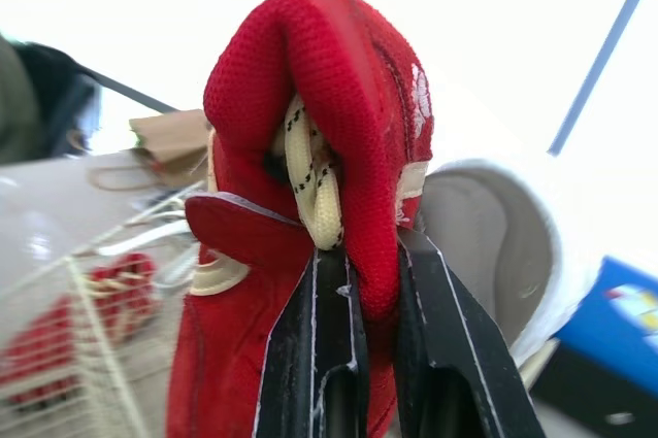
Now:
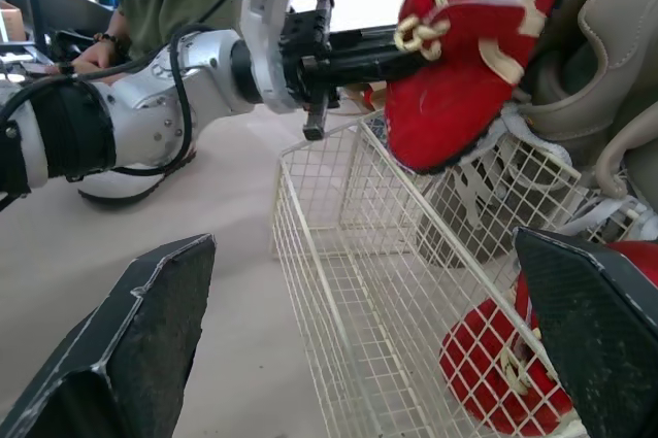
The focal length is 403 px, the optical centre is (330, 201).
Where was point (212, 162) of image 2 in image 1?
out of view
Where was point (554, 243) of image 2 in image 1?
on the gripper
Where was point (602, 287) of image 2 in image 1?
on the gripper
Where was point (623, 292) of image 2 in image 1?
on the gripper
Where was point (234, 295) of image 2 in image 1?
out of view
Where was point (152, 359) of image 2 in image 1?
on the gripper
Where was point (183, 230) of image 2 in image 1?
out of view
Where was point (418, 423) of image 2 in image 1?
out of view
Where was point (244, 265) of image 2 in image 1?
out of view
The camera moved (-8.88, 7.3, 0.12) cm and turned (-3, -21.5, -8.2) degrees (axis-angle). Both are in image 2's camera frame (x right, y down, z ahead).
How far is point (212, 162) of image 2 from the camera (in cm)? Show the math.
Match in image 1: out of view, so can't triangulate
Estimated depth ≈ 50.5 cm
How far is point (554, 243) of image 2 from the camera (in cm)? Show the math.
Match in image 1: it moves with the camera, so can't triangulate
Estimated depth ≈ 8.5 cm
